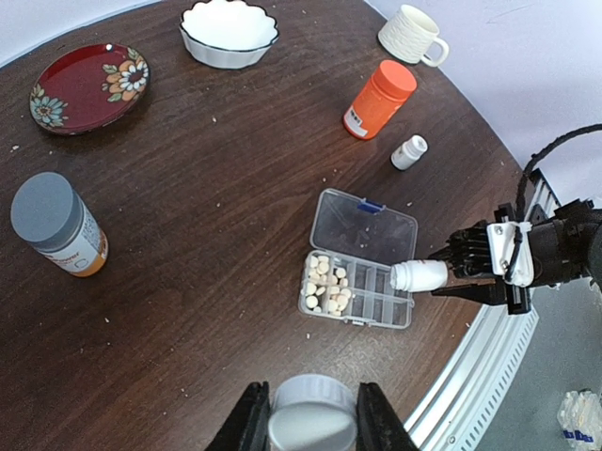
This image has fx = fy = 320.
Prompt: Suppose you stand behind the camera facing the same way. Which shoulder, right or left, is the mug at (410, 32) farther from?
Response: left

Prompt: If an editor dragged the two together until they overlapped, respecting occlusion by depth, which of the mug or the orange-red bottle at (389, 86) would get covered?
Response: the mug

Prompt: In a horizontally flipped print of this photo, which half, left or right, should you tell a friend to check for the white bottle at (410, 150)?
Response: left

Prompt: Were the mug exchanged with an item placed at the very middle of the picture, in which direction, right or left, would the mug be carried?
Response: left

